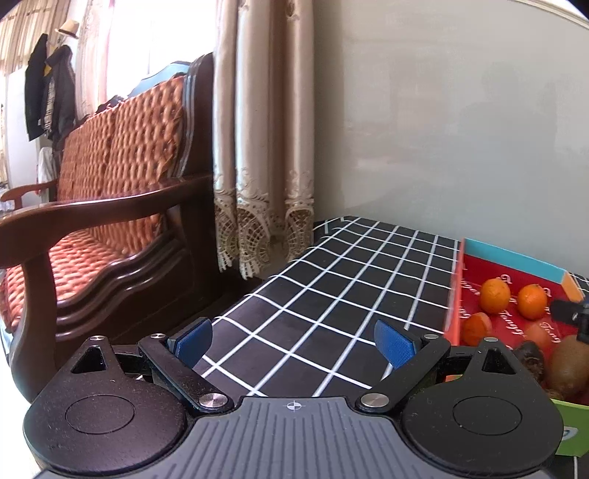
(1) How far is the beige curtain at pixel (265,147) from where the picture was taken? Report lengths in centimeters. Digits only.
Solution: 50
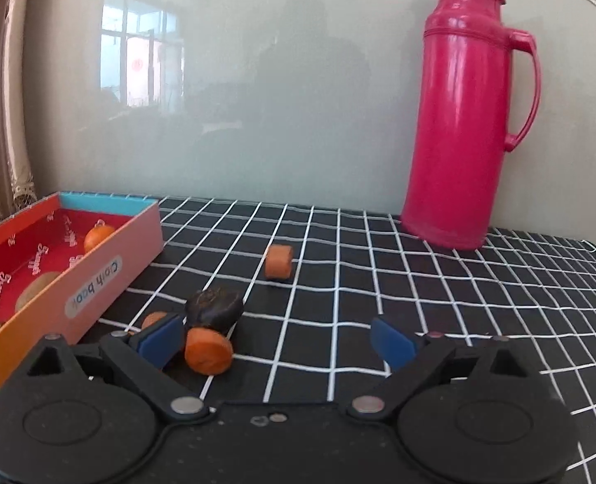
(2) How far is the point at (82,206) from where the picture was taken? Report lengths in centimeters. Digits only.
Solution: 31
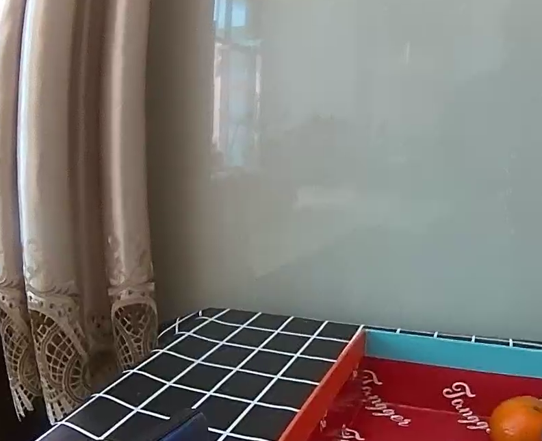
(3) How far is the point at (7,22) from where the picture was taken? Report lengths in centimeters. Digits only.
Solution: 53
